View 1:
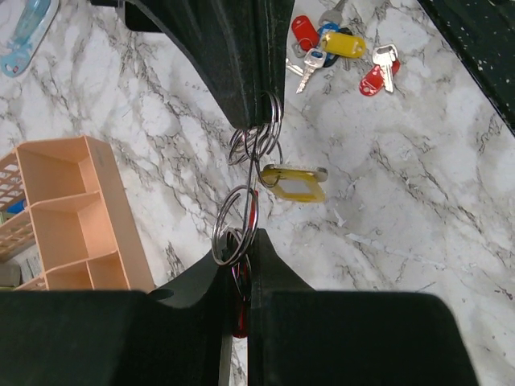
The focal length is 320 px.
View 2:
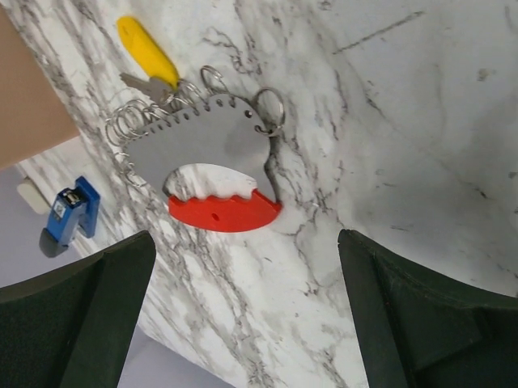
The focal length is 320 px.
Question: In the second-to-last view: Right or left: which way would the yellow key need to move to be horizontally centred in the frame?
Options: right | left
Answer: left

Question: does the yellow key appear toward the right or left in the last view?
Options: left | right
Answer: left

